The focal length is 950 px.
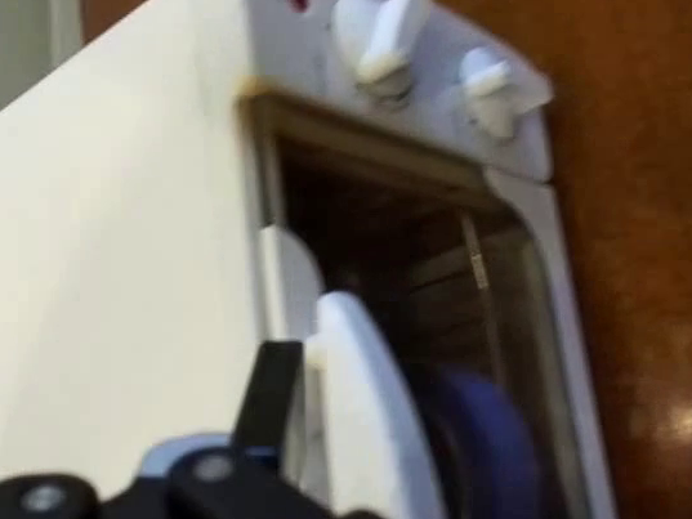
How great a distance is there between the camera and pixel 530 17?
18.09 inches

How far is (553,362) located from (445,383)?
61 millimetres

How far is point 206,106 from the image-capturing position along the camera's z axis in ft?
0.951

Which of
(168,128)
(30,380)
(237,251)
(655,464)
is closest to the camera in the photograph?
(237,251)

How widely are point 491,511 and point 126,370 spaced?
135mm

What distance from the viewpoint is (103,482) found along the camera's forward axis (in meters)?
0.301

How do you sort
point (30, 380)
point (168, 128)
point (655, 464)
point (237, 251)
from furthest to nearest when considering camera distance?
point (655, 464) > point (30, 380) > point (168, 128) > point (237, 251)

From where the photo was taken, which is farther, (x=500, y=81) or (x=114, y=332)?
(x=500, y=81)

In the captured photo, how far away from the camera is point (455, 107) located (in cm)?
34.7

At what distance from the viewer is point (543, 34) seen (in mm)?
453

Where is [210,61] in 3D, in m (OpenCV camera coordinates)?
(-0.041, -0.061, 0.292)

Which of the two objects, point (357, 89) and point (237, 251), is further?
point (357, 89)

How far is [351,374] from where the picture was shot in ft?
0.825

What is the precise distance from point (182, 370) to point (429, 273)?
15.5 cm

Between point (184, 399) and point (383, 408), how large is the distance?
6.8cm

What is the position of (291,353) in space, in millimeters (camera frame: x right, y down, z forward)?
(-9, 15, 150)

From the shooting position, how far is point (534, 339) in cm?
38.6

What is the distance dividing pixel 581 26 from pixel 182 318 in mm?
255

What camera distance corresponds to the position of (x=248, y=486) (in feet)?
0.366

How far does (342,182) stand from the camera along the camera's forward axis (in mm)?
326

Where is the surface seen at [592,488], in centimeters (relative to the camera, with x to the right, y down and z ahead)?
(9.8, 9.2, 37.3)

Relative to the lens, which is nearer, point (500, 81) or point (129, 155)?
point (129, 155)
